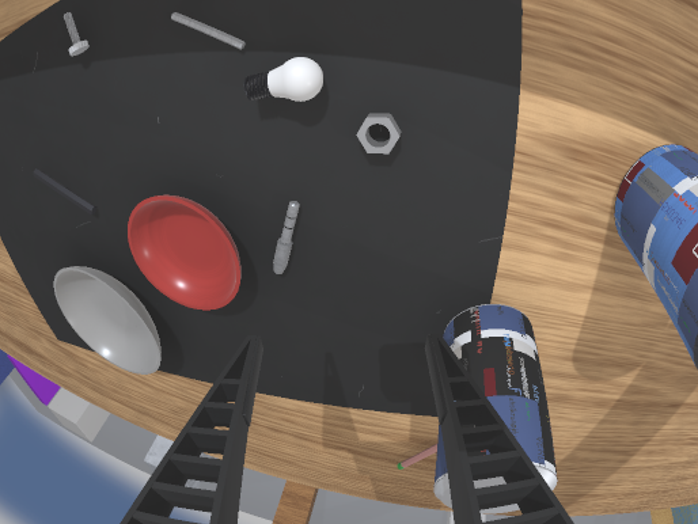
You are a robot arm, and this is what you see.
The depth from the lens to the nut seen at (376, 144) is nineteen centimetres.
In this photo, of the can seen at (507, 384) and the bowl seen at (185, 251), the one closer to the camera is the can.
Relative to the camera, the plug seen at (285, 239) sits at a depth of twenty-three centimetres.
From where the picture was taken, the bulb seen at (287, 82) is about sixteen centimetres away.
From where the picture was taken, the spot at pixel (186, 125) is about twenty-one centimetres away.
